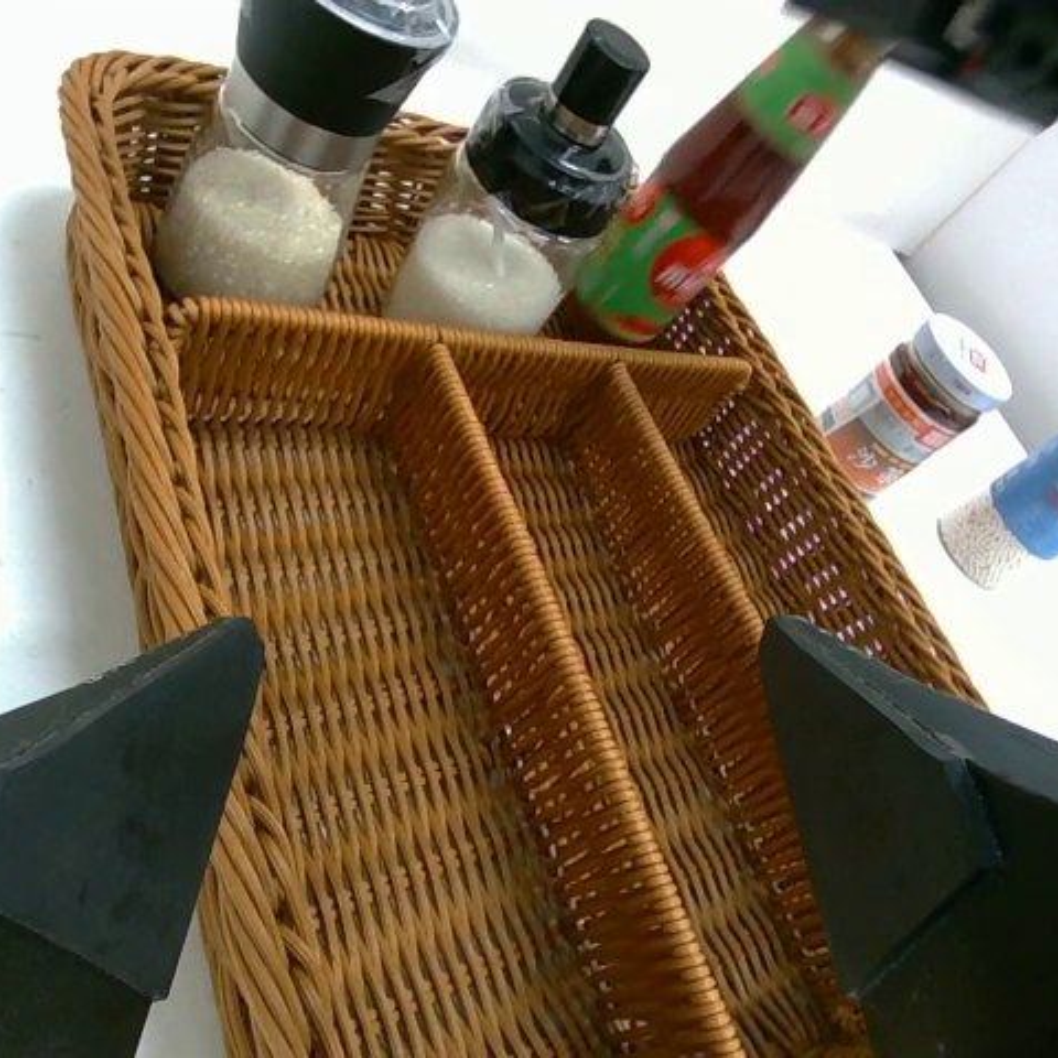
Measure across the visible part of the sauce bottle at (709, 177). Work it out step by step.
Physical span ≈ 4.7 cm
Opposite edges: (673, 148), (762, 220)
Span in the image = √((762 − 673)² + (220 − 148)²) = 114 px
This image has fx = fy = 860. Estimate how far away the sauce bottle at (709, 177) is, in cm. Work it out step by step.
Distance from the camera = focal length × physical span / span in the image = 860 × 4.7 / 114 = 35.5 cm
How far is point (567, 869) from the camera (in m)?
0.26
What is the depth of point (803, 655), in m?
0.13
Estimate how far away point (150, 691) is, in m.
0.11
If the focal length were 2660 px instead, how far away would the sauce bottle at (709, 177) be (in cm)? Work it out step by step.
Distance from the camera = focal length × physical span / span in the image = 2660 × 4.7 / 114 = 109.7 cm
